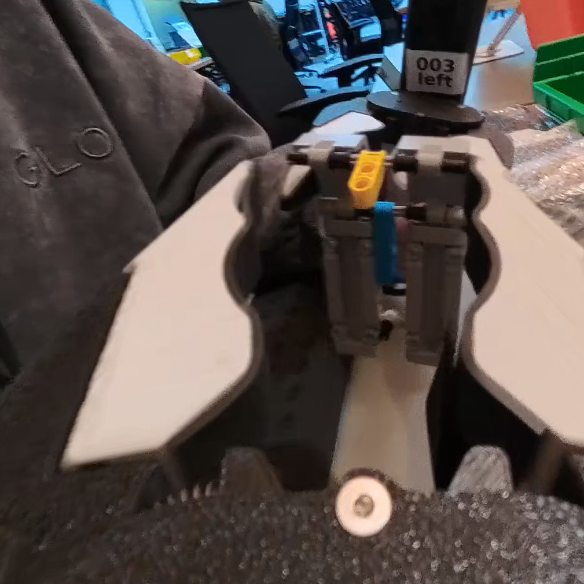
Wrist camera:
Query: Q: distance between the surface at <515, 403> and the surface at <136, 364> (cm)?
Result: 5.7 cm
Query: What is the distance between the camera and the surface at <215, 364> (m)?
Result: 0.078 m
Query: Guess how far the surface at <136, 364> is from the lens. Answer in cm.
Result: 8.0 cm
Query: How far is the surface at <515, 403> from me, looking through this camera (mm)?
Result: 66 mm
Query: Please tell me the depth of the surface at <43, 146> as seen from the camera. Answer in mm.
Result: 303 mm
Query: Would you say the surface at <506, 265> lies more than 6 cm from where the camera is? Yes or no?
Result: Yes
